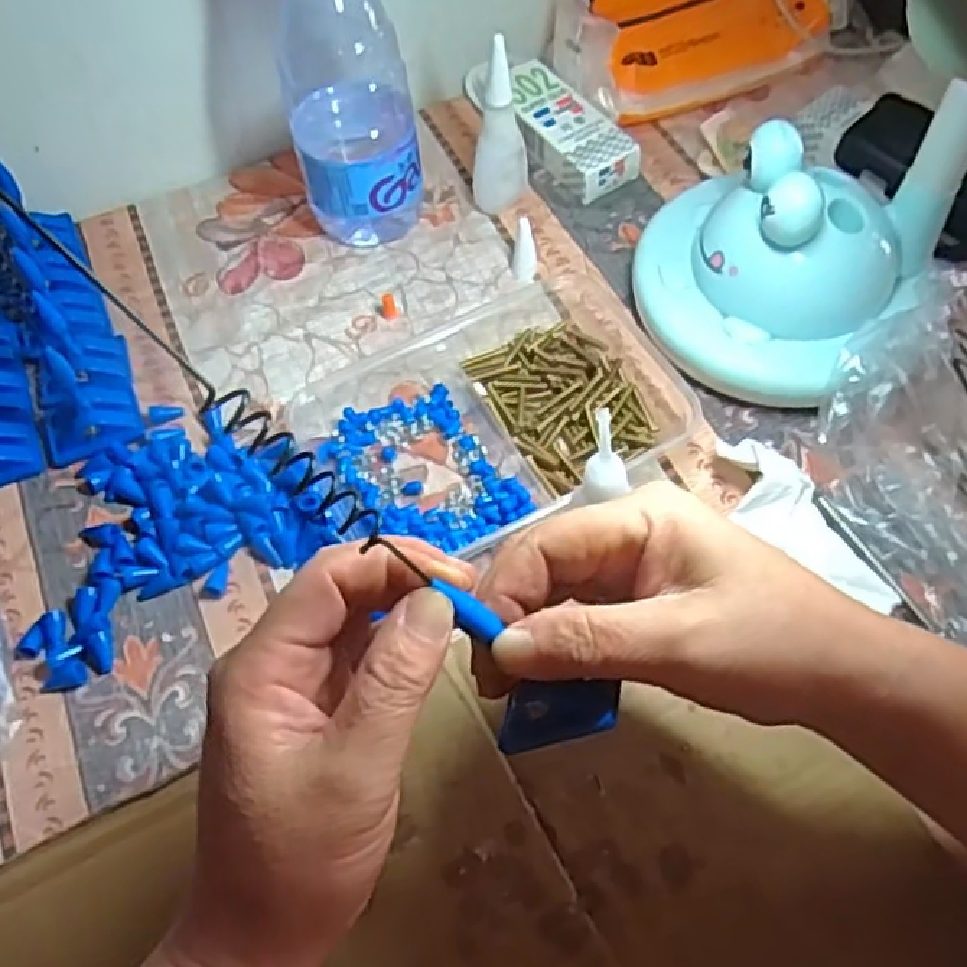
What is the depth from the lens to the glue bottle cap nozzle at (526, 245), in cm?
46.8
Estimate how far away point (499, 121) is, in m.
0.461
